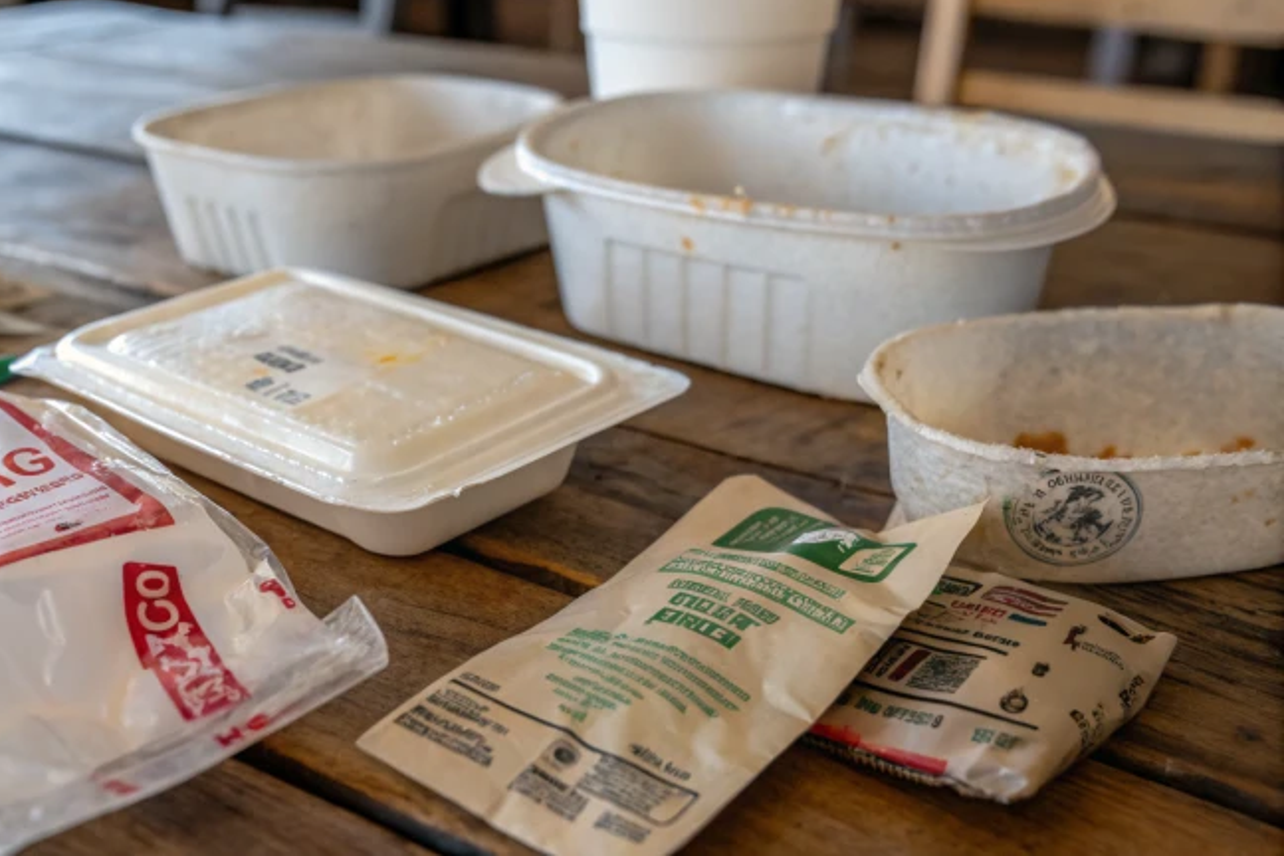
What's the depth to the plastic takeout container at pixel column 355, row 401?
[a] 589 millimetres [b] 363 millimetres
a

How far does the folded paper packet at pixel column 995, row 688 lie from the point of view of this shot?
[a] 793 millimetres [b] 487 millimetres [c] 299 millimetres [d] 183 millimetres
b

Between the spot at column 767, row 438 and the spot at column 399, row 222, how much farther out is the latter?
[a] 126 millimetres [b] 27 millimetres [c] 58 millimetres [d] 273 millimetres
a

